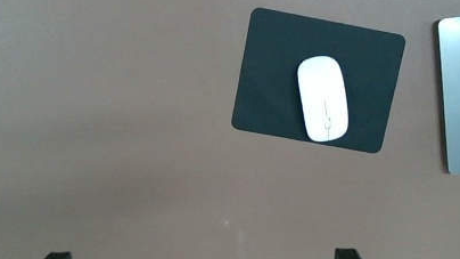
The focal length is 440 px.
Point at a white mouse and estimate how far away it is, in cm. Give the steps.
Position in the image: (322, 89)
Edges: (316, 56), (330, 139)
Apparent size = √((330 − 316)² + (139 − 56)²) = 84 px
Real size ≈ 11.0 cm
Distance = focal length × real size ÷ apparent size = 440 × 11.0 ÷ 84 = 57.6 cm
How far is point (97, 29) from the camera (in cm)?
57.4
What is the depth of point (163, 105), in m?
0.588
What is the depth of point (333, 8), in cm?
57.5
